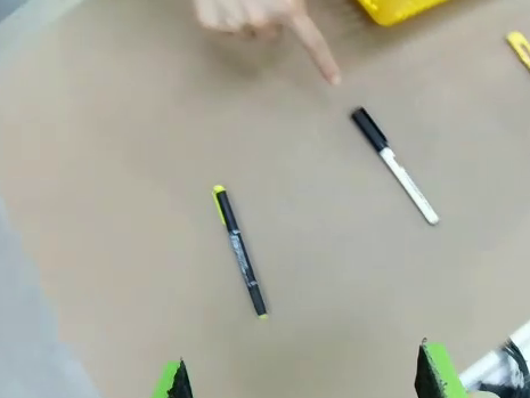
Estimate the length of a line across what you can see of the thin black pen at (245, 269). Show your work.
Real size ≈ 13.4 cm
Edges: (217, 186), (262, 317)
Size in pixels = √((262 - 217)² + (317 - 186)²) = 139 px
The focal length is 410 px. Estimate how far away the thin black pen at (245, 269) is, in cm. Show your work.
Distance from the camera = focal length · real size / size in pixels = 410 · 13.4 / 139 = 39.5 cm
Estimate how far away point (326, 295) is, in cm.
39.9
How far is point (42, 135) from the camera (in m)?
0.414
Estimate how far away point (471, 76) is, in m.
0.400
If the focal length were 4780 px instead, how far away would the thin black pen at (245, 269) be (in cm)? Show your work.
Distance from the camera = focal length · real size / size in pixels = 4780 · 13.4 / 139 = 460.8 cm
